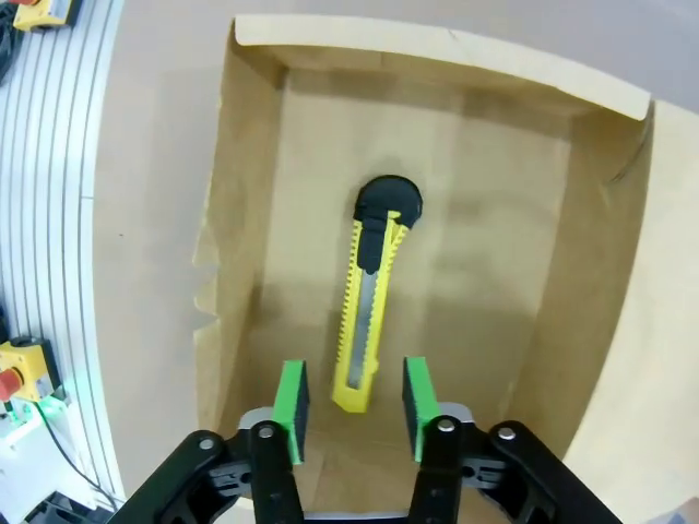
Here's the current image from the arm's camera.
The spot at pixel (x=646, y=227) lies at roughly 5.3 inches from the camera.
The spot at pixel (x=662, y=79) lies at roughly 7.4 inches from the camera.
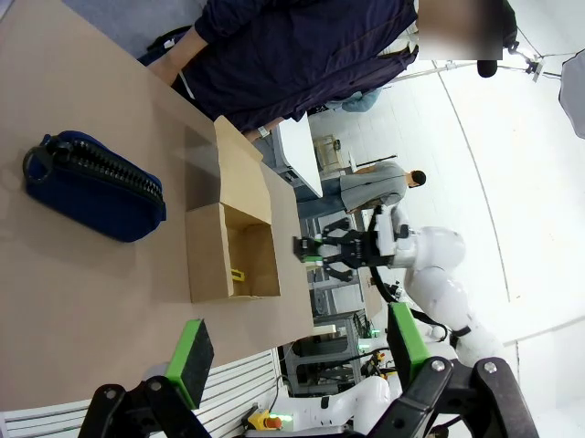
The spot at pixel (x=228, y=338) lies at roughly 27.1 inches from the camera.
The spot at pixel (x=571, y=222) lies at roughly 127.2 inches from the camera.
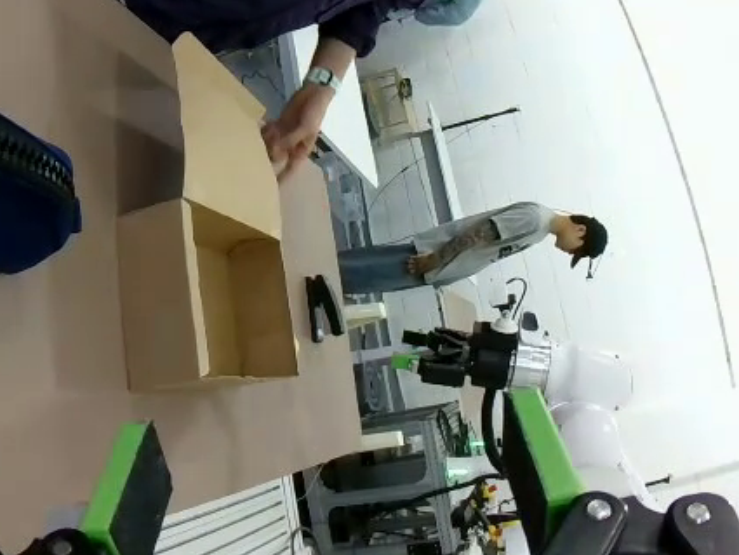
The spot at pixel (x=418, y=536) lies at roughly 106.5 inches from the camera.
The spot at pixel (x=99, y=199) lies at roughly 23.6 inches from the camera.
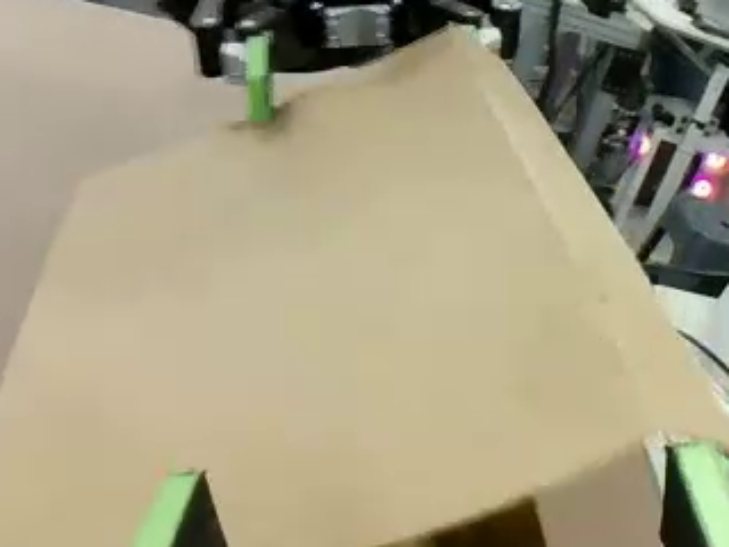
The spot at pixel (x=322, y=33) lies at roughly 15.5 inches from the camera.
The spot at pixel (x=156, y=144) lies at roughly 23.3 inches from the camera.
